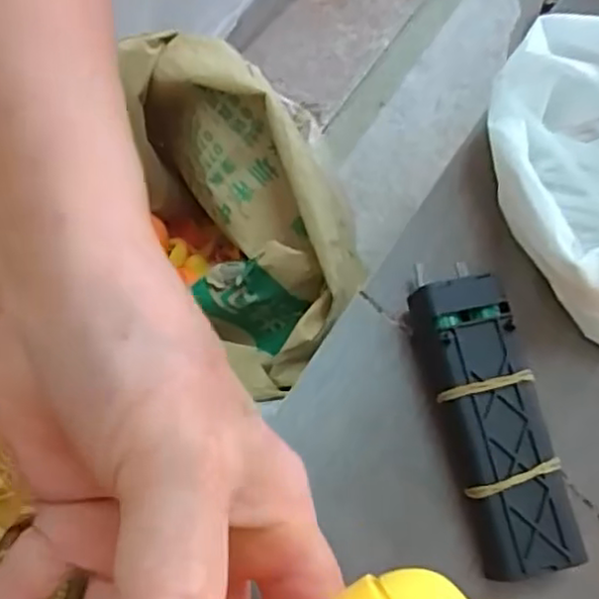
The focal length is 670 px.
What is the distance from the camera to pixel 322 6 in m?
1.38

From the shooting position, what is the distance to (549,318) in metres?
0.28

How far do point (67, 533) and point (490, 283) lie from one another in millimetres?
174

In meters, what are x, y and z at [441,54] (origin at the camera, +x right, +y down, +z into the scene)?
(0.246, -0.432, 1.372)

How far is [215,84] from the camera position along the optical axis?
67.9 centimetres

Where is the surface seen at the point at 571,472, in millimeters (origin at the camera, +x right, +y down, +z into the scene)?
(100, 67, 260)

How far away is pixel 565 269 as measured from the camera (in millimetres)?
256

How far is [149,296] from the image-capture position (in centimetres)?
13.6

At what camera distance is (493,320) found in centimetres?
25.5

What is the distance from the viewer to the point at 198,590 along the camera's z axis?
0.11m

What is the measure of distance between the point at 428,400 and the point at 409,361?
18mm

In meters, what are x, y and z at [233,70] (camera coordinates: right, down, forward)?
(-0.069, -0.211, 0.683)

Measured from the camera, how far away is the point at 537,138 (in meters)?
0.29

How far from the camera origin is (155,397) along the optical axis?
0.12 metres
